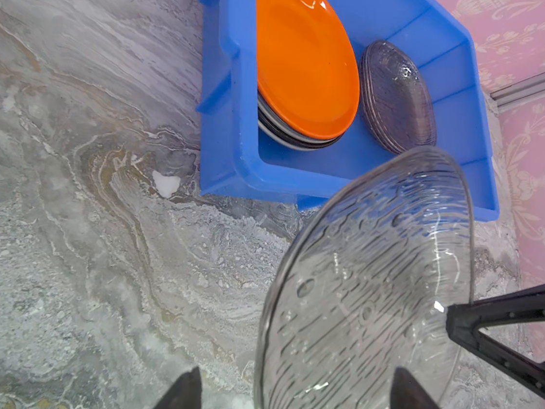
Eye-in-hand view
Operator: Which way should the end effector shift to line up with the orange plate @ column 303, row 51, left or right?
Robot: right
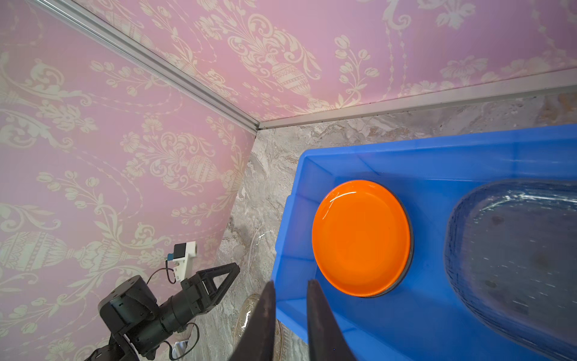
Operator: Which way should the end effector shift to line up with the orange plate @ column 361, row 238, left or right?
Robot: right
